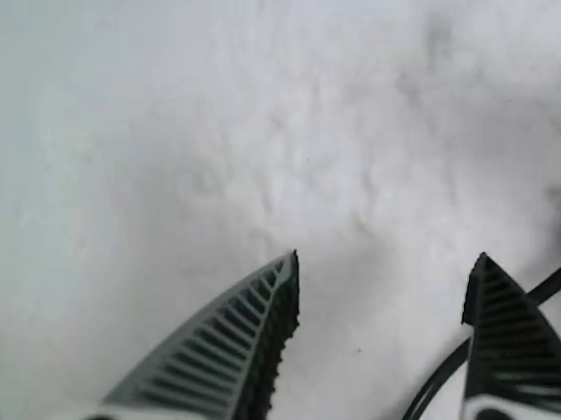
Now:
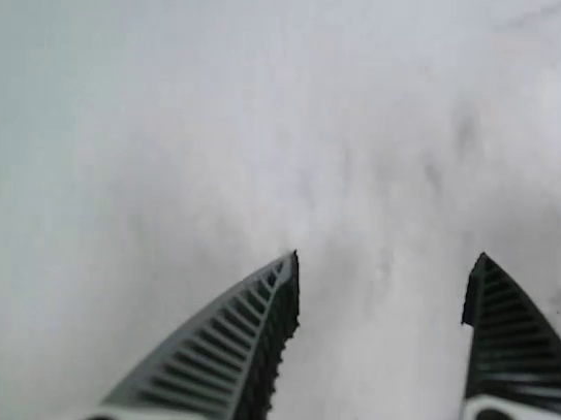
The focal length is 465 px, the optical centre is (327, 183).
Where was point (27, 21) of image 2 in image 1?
out of view
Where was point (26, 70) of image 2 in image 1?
out of view
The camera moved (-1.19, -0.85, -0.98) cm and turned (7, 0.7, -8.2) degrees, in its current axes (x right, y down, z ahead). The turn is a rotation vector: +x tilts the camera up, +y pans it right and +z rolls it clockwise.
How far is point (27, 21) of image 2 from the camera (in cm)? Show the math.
In image 1: out of view, so can't triangulate
Estimated depth ≈ 30.8 cm
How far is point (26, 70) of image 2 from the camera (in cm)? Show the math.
In image 1: out of view, so can't triangulate
Estimated depth ≈ 28.9 cm
